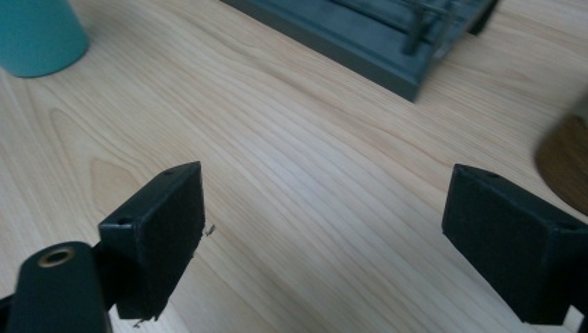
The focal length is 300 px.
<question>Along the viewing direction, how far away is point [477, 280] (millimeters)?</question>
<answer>124 mm</answer>
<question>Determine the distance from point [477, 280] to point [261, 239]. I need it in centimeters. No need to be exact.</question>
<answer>9 cm</answer>
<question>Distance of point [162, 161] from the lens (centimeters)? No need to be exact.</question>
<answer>17 cm</answer>
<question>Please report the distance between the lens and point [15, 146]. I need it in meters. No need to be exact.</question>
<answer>0.18 m</answer>
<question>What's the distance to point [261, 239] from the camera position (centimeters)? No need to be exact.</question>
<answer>14 cm</answer>
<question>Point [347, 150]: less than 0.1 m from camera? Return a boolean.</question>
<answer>false</answer>
